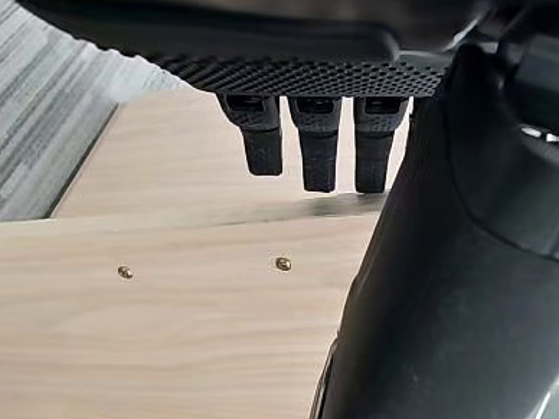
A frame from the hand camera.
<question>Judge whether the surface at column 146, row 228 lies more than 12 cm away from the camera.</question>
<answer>yes</answer>
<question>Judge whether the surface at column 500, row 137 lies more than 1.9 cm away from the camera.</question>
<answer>yes</answer>
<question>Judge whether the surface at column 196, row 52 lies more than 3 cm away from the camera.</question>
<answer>yes</answer>
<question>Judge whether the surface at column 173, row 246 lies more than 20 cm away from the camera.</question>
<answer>yes</answer>
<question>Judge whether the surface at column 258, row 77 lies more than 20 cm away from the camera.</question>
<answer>no</answer>
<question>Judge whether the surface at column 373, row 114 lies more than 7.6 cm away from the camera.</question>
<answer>yes</answer>
